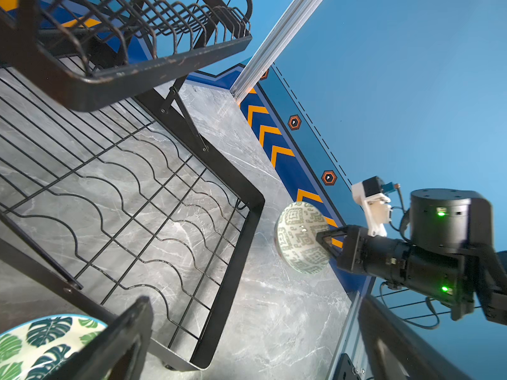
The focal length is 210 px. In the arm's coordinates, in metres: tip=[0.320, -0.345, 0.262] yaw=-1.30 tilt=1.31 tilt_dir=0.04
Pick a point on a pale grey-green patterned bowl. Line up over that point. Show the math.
Pale grey-green patterned bowl: at (27, 352)
Going straight down, the gripper lands at: (110, 361)
Offset right in the picture ≈ -0.071 m
Offset up in the picture ≈ 0.000 m
Picture right, in the arm's axes = (cos(yaw), sin(yaw)) = (cos(-1.30), sin(-1.30)) = (0.267, -0.964)
Picture up, in the arm's axes = (-sin(yaw), cos(yaw)) = (0.964, 0.267)
Move = offset right × picture right + offset up × picture up = -0.071 × (0.267, -0.964) + 0.000 × (0.964, 0.267) = (-0.019, 0.068) m
Target = tip + move = (0.320, -0.345) + (-0.019, 0.068) = (0.301, -0.277) m
Length of the move = √((-0.019)² + 0.068²) = 0.071 m
Lined up before moving (within 0.02 m)? 0.071 ≥ 0.02, so no
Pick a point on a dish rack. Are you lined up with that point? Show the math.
Dish rack: at (103, 199)
Going straight down, the gripper lands at: (110, 361)
Offset right in the picture ≈ -0.081 m
Offset up in the picture ≈ 0.161 m
Picture right, in the arm's axes = (cos(yaw), sin(yaw)) = (cos(-1.30), sin(-1.30)) = (0.267, -0.964)
Picture up, in the arm's axes = (-sin(yaw), cos(yaw)) = (0.964, 0.267)
Move = offset right × picture right + offset up × picture up = -0.081 × (0.267, -0.964) + 0.161 × (0.964, 0.267) = (0.134, 0.121) m
Target = tip + move = (0.320, -0.345) + (0.134, 0.121) = (0.454, -0.224) m
Length of the move = √(0.134² + 0.121²) = 0.181 m
Lined up (within 0.02 m)? 0.181 ≥ 0.02, so no
